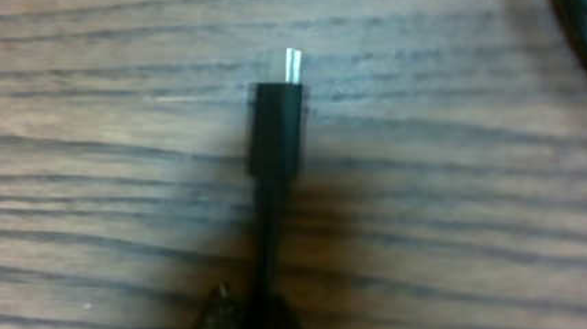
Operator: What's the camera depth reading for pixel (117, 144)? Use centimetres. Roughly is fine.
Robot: roughly 10 centimeters
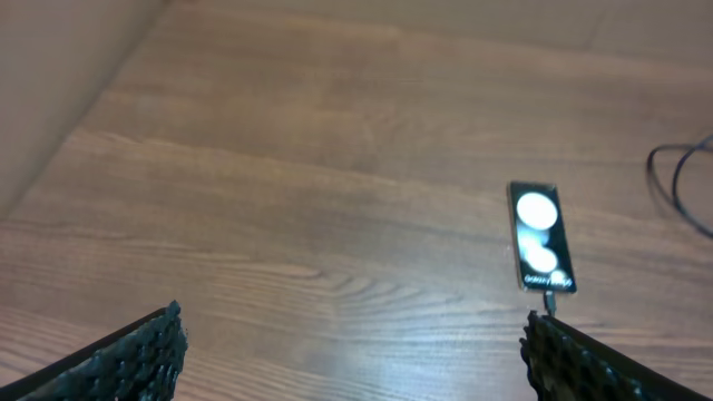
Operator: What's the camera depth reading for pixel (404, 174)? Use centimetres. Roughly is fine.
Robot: roughly 55 centimeters
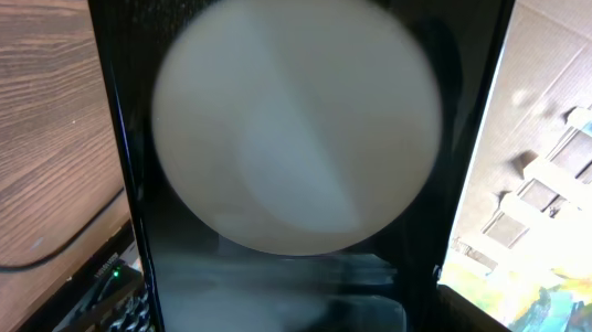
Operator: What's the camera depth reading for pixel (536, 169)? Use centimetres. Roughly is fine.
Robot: roughly 88 centimeters
